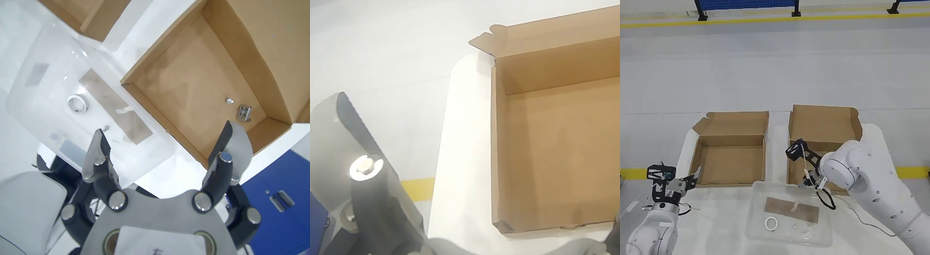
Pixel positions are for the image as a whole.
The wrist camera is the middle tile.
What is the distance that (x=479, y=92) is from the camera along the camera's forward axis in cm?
43.2

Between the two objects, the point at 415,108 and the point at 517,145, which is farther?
the point at 415,108

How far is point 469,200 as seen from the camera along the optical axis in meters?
0.34

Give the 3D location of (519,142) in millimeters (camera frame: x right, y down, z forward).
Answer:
(75, 21, 355)

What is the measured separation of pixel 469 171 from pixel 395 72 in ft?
5.17

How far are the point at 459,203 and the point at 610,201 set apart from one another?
0.590 ft

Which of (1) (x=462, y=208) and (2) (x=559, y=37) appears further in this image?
(2) (x=559, y=37)

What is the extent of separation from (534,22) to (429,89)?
1.09 metres

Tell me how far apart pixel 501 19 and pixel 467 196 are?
5.435 feet

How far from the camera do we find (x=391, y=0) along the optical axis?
2.46 meters

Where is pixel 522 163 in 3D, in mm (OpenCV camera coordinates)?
(75, 47, 337)

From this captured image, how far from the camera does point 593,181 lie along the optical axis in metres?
0.29

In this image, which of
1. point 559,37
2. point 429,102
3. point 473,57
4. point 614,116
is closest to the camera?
point 614,116

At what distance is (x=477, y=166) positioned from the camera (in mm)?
359

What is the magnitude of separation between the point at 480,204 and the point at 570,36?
0.29 metres

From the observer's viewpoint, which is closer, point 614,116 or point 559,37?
point 614,116

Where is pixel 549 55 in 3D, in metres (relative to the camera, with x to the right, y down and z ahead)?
(0.122, -0.104, 0.353)

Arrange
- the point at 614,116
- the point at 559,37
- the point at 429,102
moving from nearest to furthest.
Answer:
1. the point at 614,116
2. the point at 559,37
3. the point at 429,102

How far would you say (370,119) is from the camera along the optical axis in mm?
1606

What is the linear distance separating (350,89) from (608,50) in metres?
1.79

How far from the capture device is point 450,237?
0.32m

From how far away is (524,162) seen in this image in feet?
1.10

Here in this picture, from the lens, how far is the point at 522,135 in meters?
0.36
